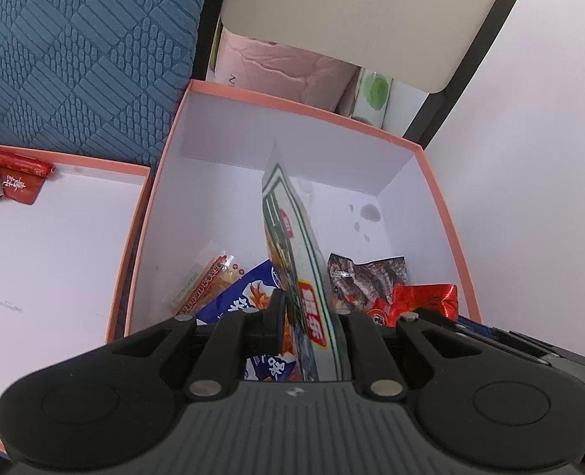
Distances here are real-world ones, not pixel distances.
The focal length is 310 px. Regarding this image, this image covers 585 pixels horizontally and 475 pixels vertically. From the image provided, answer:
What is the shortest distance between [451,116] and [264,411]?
26.39 inches

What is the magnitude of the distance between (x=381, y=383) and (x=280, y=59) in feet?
2.933

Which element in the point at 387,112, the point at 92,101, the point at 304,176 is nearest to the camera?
the point at 92,101

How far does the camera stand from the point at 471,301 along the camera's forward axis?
252mm

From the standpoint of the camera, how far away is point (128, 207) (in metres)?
0.307

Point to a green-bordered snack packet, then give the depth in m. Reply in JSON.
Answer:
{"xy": [297, 263], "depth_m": 0.118}

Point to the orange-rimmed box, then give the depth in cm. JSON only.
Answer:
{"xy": [438, 199], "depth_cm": 31.5}

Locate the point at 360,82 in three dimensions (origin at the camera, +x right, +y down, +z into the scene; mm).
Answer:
(187, -426, 764)

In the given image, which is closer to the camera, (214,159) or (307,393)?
(307,393)

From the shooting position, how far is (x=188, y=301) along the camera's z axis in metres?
0.278

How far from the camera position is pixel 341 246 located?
38.0cm

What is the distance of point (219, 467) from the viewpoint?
3.9 centimetres

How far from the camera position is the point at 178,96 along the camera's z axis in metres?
0.257

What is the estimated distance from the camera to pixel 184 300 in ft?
0.909

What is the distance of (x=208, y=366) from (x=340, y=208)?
13.80 inches

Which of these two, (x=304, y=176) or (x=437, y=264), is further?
(x=304, y=176)

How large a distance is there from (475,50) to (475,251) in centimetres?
35.5

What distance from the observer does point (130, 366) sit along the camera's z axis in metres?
0.064

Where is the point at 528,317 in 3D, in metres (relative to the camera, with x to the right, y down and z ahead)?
(0.360, 0.127, 0.363)
